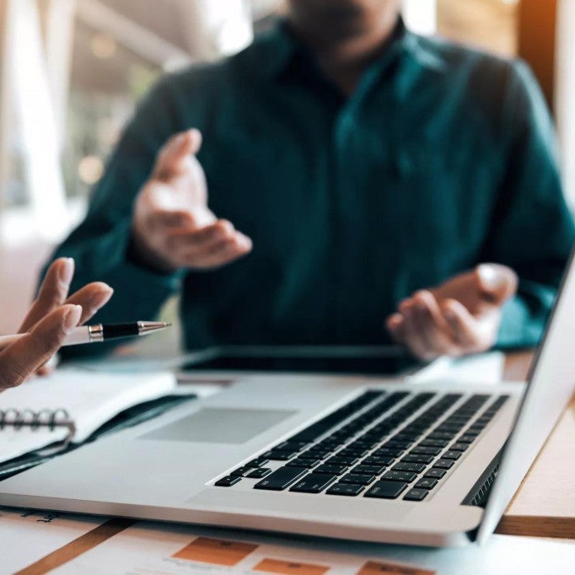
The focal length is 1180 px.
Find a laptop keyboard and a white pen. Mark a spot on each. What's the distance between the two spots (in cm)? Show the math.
Laptop keyboard: at (375, 447), depth ≈ 62.6 cm
White pen: at (3, 342), depth ≈ 61.4 cm
Offset across the image ≈ 20.4 cm
Depth offset = 62.6 - 61.4 = 1.2 cm
Distance = sqrt(offset across the image^2 + depth offset^2) = sqrt(20.4^2 + 1.2^2) = 20.4 cm
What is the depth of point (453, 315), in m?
0.885
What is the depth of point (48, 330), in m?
0.587
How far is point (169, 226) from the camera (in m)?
0.906
